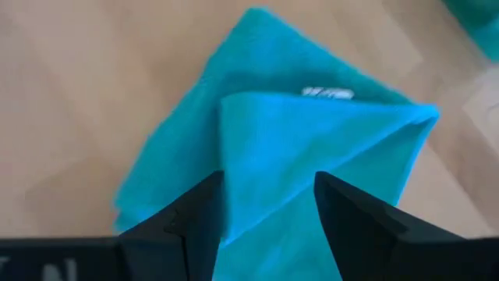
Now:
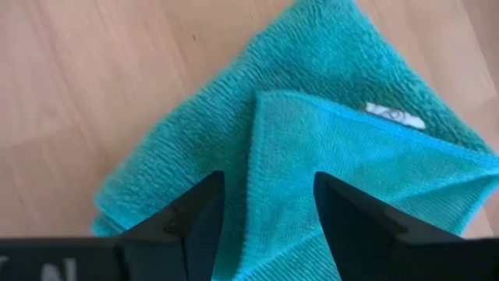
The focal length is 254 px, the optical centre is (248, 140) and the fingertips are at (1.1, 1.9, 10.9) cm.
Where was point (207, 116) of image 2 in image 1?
[184, 127]
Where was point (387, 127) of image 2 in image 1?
[323, 103]
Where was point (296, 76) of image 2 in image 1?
[246, 81]
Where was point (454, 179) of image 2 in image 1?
[389, 130]
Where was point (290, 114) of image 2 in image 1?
[245, 110]
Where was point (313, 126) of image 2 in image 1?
[265, 115]
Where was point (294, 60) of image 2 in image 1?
[242, 69]
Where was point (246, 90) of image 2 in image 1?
[211, 99]
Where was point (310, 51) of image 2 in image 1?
[254, 59]
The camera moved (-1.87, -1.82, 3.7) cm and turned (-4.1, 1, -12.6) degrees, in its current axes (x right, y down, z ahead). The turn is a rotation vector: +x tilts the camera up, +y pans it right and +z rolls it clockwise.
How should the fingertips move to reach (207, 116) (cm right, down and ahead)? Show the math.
Same point in image 1: (184, 127)
Lens distortion: small
Without the rotation = (184, 127) rotated by (4.1, -1, 12.6) degrees = (185, 94)
Parallax in x = 185 - 207 = -22 px
Pixels from centre = 185 - 248 = -63 px
Depth = (focal length * move right - pixels from centre * move ahead) / parallax = (254 * (-1.87) - (-63) * 3.7) / (-22) = (-474.98 - (-233.1)) / (-22) = -241.88 / (-22) = 11.0 cm
Right of the camera = (x - centre x) * depth / focal length = (207 - 248) * 11.0 / 254 = -1.8 cm
Down from the camera = (y - centre y) * depth / focal length = (116 - 140) * 11.0 / 254 = -1.0 cm
Offset = (right, down, depth) - fingertips = (-1.8, -1.0, 11.0) - (1.1, 1.9, 10.9) = (-2.9, -2.9, 0.1) cm
Between the fingers? no
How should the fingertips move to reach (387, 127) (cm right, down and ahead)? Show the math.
Same point in image 1: (323, 103)
Lens distortion: small
Without the rotation = (323, 103) rotated by (4.1, -1, 12.6) degrees = (327, 102)
Parallax in x = 327 - 387 = -60 px
Pixels from centre = 327 - 248 = 79 px
Depth = (focal length * move right - pixels from centre * move ahead) / parallax = (254 * (-1.87) - 79 * 3.7) / (-60) = (-474.98 - 292.3) / (-60) = -767.28 / (-60) = 12.8 cm
Right of the camera = (x - centre x) * depth / focal length = (387 - 248) * 12.8 / 254 = 7.0 cm
Down from the camera = (y - centre y) * depth / focal length = (127 - 140) * 12.8 / 254 = -0.7 cm
Offset = (right, down, depth) - fingertips = (7.0, -0.7, 12.8) - (1.1, 1.9, 10.9) = (5.9, -2.6, 1.9) cm
Between the fingers? no
